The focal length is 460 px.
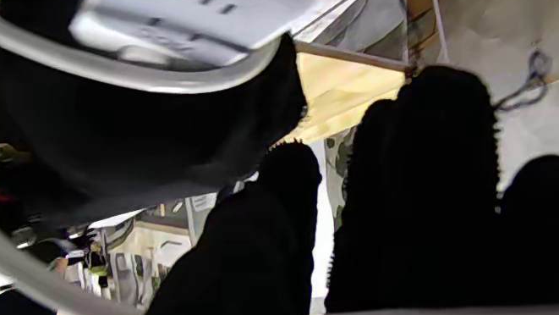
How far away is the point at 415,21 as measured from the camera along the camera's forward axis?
85.6 cm

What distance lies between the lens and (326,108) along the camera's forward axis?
470 millimetres

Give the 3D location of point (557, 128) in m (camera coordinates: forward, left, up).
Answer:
(0.532, -0.345, 0.037)

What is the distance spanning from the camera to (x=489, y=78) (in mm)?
652

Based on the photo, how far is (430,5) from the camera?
818 mm

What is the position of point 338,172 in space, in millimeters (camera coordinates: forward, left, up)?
(1047, -139, -35)

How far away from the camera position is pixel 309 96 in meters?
0.426

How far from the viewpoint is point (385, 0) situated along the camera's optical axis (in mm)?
912

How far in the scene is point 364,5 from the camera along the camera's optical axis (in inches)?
38.21

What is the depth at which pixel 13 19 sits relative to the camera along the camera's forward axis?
0.491ft

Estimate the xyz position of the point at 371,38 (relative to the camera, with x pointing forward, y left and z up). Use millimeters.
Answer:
(960, -195, 245)

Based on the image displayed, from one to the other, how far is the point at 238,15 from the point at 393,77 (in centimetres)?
28.2

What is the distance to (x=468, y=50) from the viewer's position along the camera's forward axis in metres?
0.700
